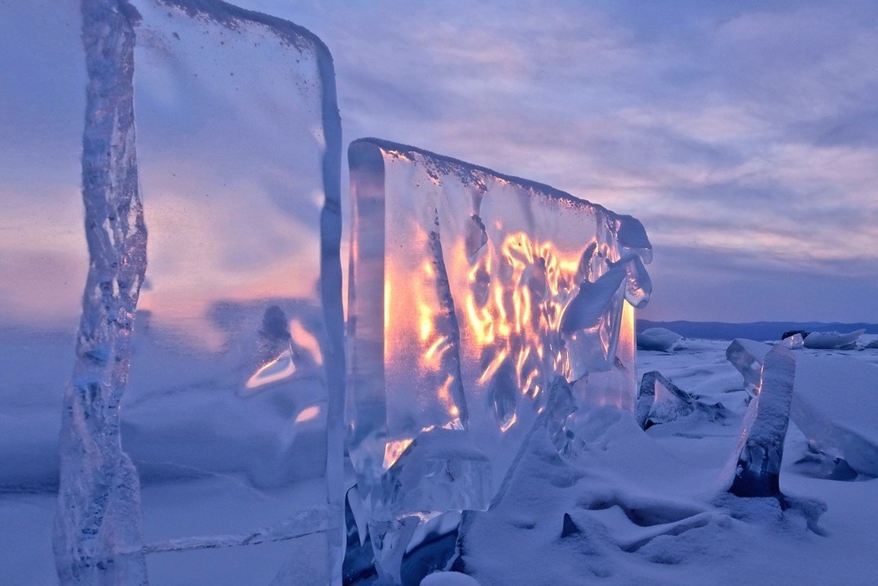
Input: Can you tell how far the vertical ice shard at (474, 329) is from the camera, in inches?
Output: 68.0
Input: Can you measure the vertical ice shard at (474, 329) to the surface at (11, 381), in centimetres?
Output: 92.2
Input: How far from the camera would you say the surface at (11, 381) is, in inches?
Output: 36.5
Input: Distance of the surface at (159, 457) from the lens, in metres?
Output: 1.015
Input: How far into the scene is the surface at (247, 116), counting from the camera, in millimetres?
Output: 1140
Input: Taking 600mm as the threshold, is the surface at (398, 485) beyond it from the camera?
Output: yes
